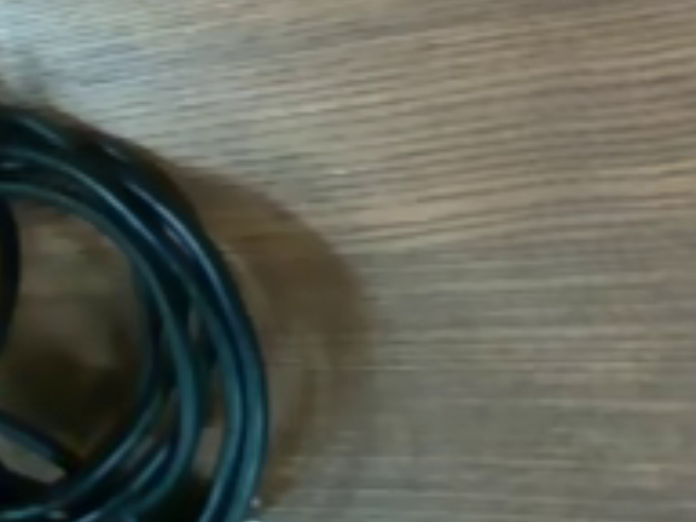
estimated depth of pixel [212, 494]:
0.279 meters.
pixel [690, 125] range from camera:
0.273 meters.
estimated depth of pixel [462, 41]:
0.285 meters.
measured depth of pixel [313, 135]:
0.295 meters.
viewer distance to pixel [599, 70]:
0.277 meters.
depth to pixel [1, 161]:
0.298 meters.
